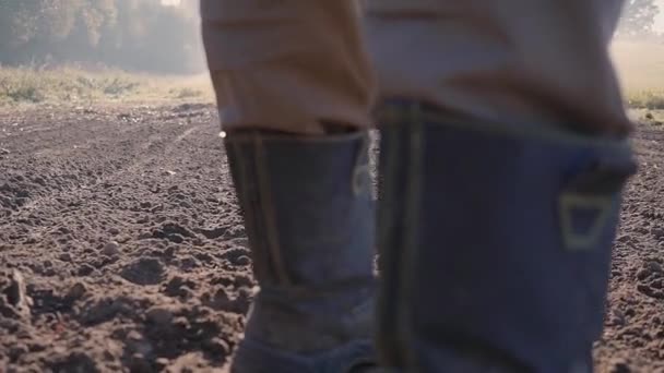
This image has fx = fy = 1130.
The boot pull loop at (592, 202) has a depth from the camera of 69.9 centimeters.
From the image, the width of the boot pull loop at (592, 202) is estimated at 3.4 centimeters.
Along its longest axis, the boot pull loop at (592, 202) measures 6.5 centimeters.
